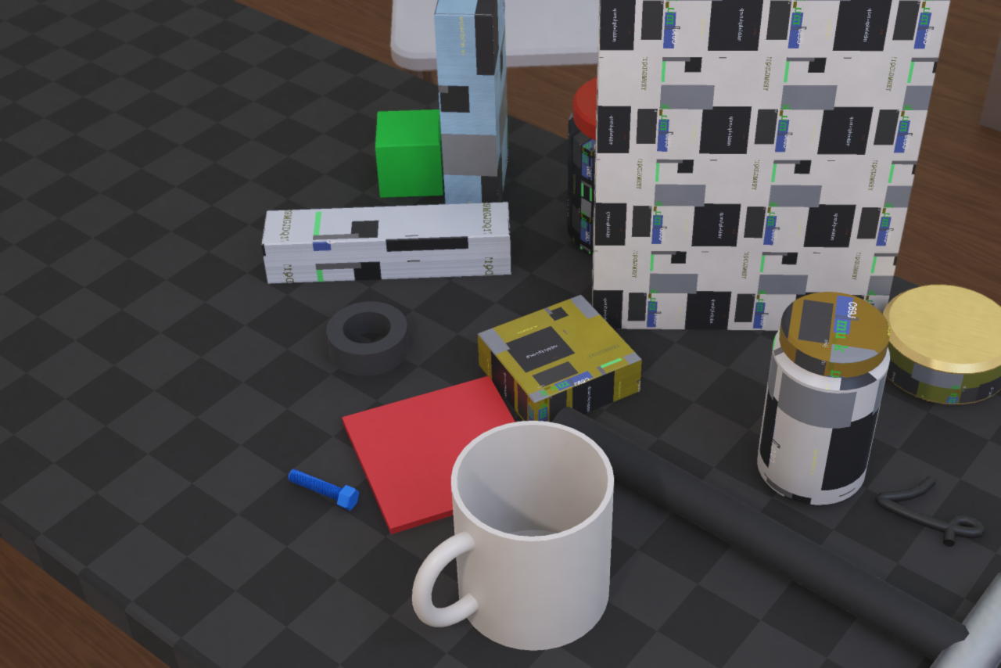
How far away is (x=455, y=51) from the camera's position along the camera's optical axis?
962 mm

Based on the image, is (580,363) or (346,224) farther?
(346,224)

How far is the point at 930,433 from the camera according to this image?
0.882 m

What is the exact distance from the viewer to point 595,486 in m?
0.771

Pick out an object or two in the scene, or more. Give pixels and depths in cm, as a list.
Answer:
- tile [421, 447]: 87.6 cm
- jar [823, 397]: 77.6 cm

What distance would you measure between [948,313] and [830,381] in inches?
7.21

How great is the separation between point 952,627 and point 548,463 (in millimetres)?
230

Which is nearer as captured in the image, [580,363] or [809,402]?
[809,402]

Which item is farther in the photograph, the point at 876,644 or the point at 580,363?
the point at 580,363

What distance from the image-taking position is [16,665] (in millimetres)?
1792

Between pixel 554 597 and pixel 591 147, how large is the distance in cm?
34.3

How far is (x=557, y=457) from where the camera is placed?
2.565 ft

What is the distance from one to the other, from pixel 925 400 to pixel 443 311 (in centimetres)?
32.5

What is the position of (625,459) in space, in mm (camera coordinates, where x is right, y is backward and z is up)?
(74, -840, -74)

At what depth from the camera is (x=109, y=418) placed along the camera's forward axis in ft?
2.982

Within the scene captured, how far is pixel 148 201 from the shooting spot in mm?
1086

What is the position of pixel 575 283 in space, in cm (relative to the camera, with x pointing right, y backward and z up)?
(5.3, -100.0, 3.6)

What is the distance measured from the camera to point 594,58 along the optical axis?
200.9 cm
